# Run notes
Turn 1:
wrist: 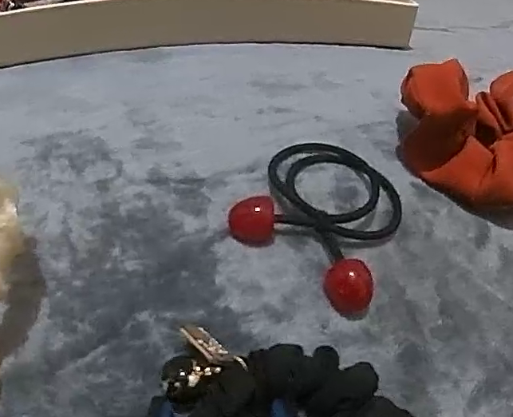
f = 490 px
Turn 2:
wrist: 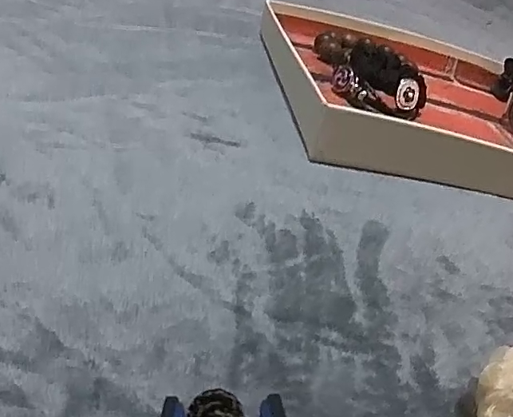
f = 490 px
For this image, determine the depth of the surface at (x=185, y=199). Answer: 21.6cm
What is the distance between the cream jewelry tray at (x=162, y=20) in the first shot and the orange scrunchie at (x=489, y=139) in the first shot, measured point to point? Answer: 18.8cm
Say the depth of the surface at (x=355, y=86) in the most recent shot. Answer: 34.5cm
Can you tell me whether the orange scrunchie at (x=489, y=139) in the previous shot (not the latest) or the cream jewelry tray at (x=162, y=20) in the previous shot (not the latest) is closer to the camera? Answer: The orange scrunchie
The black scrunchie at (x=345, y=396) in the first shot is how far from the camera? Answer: 11.5cm
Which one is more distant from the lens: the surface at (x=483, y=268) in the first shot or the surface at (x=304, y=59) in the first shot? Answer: The surface at (x=304, y=59) in the first shot
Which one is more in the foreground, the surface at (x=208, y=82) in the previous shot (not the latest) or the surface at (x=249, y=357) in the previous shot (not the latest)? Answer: The surface at (x=249, y=357) in the previous shot (not the latest)
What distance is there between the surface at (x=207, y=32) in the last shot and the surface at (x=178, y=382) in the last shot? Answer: 34.4cm
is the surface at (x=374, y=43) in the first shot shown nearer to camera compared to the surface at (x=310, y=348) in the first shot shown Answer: No
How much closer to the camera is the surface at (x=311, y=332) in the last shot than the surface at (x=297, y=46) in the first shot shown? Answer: 13.0cm
